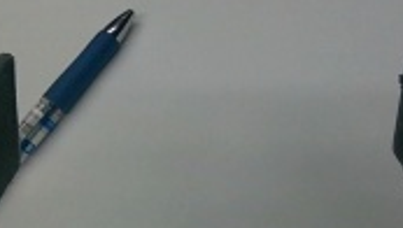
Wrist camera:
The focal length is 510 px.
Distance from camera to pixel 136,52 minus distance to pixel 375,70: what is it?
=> 3.2 centimetres
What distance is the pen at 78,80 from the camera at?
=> 20.6 centimetres
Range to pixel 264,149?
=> 18.0 centimetres
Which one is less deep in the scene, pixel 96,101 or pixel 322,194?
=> Pixel 322,194
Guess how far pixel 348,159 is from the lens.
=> 17.2 centimetres
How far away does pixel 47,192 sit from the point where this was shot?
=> 19.4 centimetres
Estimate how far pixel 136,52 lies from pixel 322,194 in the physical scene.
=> 9.6 centimetres
